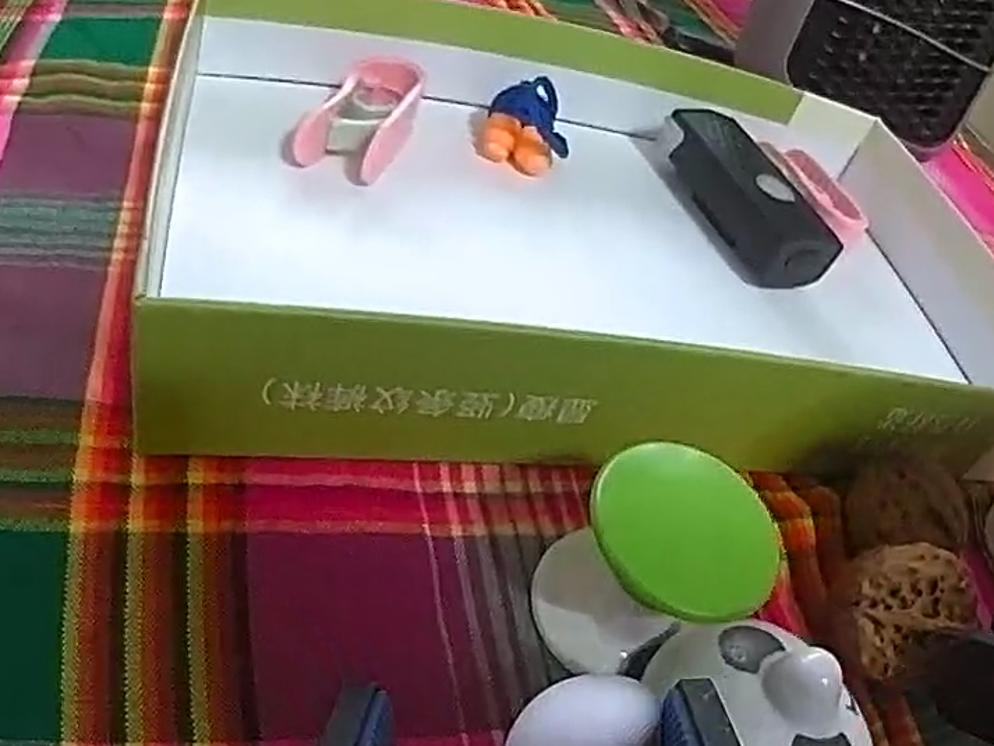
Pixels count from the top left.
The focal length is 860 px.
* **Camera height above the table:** 12.4cm
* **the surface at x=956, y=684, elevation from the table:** 2.2cm
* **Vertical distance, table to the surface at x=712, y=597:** 2.9cm
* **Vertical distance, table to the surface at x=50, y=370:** 0.0cm
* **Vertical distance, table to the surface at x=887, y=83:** 4.0cm
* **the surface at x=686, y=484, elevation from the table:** 2.9cm
